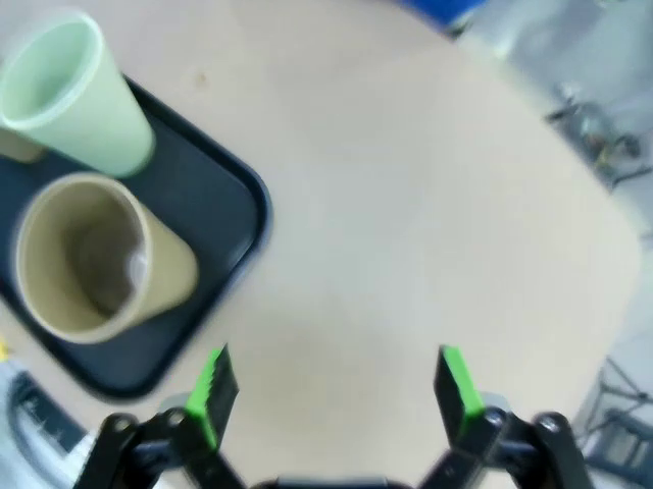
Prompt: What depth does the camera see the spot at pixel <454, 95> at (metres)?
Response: 0.369

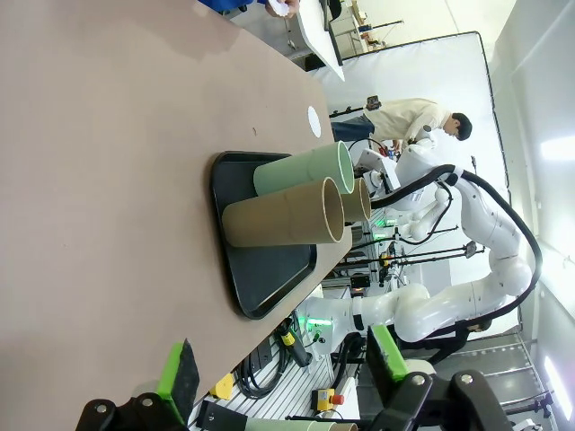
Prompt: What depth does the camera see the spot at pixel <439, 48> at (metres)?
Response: 2.156

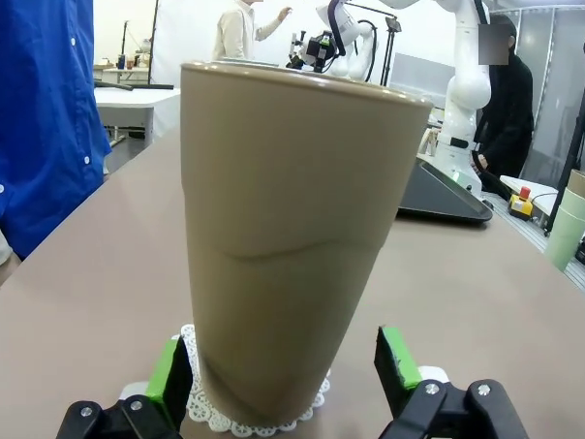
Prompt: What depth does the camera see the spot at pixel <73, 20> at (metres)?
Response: 0.443

